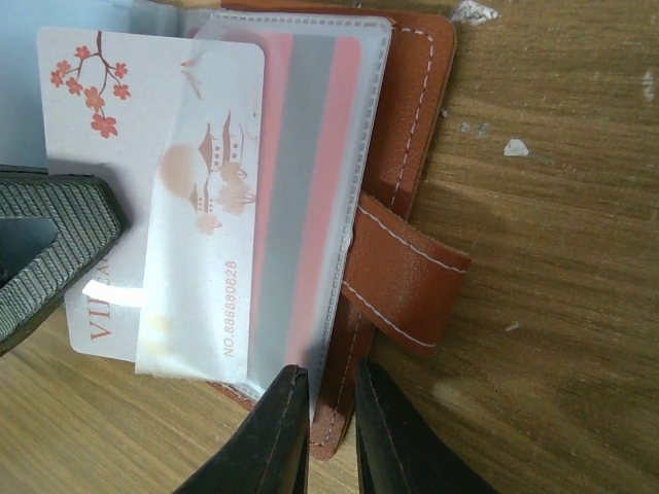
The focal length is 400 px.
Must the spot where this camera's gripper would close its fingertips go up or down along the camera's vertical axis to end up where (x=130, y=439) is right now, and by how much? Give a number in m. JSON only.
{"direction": "down", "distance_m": 0.040}

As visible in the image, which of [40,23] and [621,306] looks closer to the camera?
[621,306]

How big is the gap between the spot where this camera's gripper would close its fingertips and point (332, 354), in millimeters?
9

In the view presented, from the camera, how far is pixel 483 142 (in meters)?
0.077

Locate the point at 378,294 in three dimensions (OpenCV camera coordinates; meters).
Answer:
(0.009, 0.009, 0.080)

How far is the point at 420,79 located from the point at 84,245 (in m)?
0.087

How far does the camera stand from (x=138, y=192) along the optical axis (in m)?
0.101

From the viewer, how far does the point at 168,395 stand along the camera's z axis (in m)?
0.136

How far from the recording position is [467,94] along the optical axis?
0.252 ft

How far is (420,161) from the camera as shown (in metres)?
0.080

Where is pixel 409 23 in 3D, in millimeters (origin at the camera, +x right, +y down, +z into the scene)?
(15, -43, 76)

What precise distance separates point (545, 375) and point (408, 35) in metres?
0.071

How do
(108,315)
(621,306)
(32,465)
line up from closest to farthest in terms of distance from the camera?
(621,306) → (108,315) → (32,465)

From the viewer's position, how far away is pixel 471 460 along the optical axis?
0.087 metres

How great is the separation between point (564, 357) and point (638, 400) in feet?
0.043

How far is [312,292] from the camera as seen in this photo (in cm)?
8.8

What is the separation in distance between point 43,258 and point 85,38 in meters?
0.053

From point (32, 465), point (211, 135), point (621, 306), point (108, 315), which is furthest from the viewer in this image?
point (32, 465)

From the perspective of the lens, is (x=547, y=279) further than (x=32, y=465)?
No

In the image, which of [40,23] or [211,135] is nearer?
[211,135]

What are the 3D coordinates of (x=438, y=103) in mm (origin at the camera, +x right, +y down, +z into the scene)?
(21, -28, 77)

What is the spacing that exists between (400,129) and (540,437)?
0.222 feet

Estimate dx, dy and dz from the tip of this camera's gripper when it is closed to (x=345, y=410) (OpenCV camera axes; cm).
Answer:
(0.3, 0.6, 0.2)

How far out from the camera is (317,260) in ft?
0.283

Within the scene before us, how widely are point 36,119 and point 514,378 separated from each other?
152 mm

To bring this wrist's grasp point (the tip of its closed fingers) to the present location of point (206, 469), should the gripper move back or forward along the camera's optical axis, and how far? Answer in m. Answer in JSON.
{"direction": "back", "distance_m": 0.041}

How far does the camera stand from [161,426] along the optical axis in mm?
141
